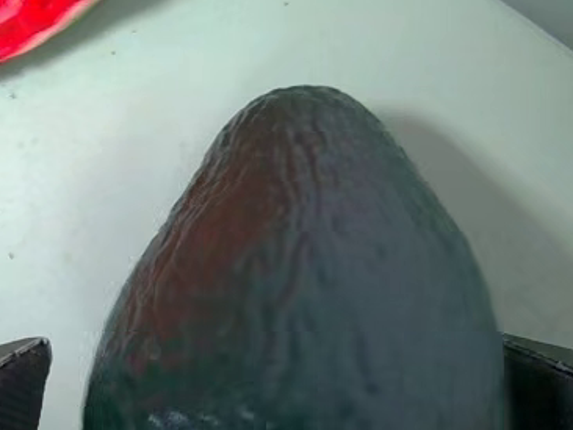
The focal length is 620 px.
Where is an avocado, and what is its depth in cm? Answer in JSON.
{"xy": [296, 383], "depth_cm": 6.5}
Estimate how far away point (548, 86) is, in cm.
11.0
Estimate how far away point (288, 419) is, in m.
0.06
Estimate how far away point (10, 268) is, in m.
0.13
